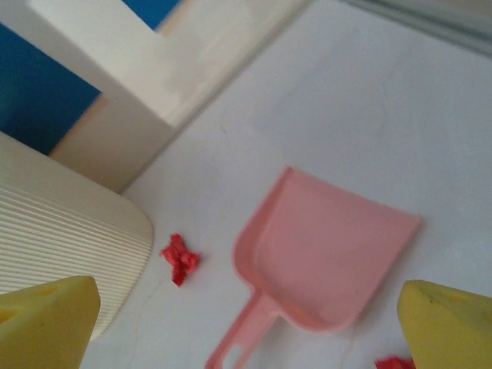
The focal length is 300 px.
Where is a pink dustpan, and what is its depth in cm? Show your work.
Position in the image: (315, 251)
Edges: (236, 241), (354, 320)
Apparent span = sqrt((354 - 236)^2 + (320 - 241)^2) = 142 px
Physical span ≈ 13.0 cm
Distance from the camera = focal length * physical span / apparent span = 300 * 13.0 / 142 = 27.5 cm
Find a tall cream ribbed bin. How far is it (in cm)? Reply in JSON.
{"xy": [65, 227], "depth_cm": 33.6}
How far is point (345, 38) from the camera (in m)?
0.383
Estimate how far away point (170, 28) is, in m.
0.444
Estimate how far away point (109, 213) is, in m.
0.395
